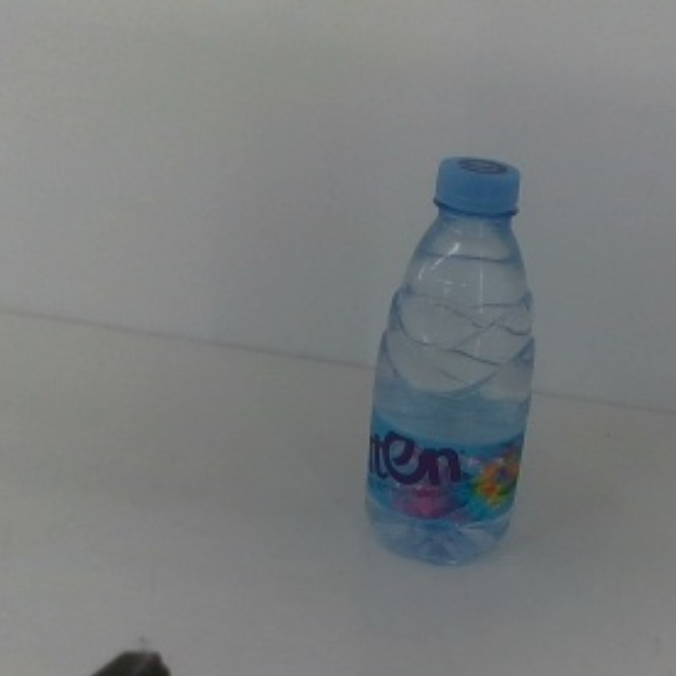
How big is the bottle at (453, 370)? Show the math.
Physical span ≈ 16.7 cm
Edge pixels: (434, 561), (475, 159)
Apparent span = √((475 − 434)² + (561 − 159)²) = 404 px
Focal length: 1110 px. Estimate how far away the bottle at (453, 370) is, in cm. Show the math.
Distance = focal length × physical span / apparent span = 1110 × 16.7 / 404 = 45.9 cm
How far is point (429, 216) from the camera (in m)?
0.617
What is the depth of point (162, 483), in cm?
50.6
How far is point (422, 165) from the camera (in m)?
0.604
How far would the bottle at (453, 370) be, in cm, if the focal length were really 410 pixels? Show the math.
Distance = focal length × physical span / apparent span = 410 × 16.7 / 404 = 16.9 cm
